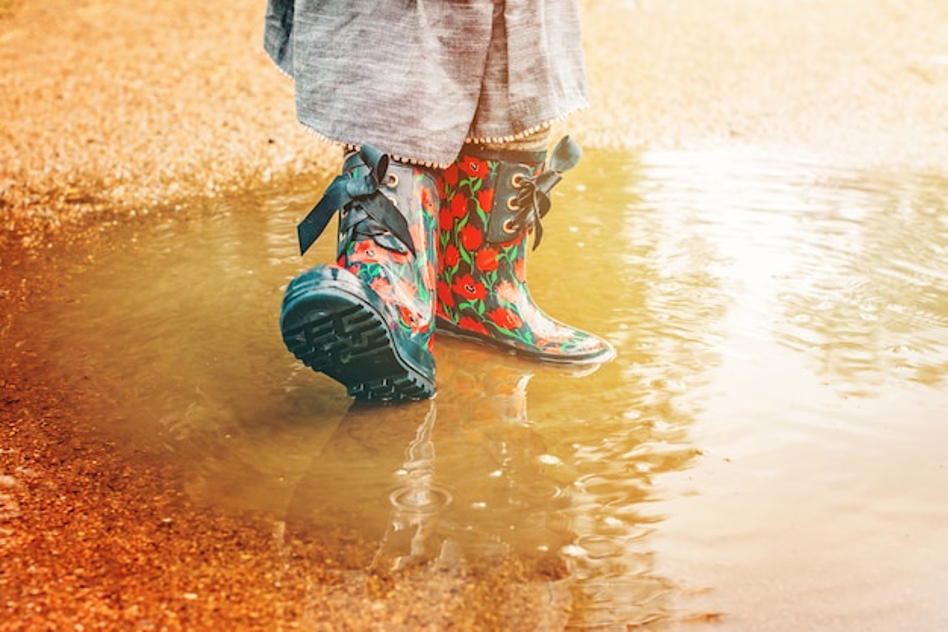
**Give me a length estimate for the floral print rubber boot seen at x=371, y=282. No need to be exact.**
0.2 m

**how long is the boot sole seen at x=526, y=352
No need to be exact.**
0.2 m

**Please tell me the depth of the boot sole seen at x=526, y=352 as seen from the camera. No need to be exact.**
1.7 m

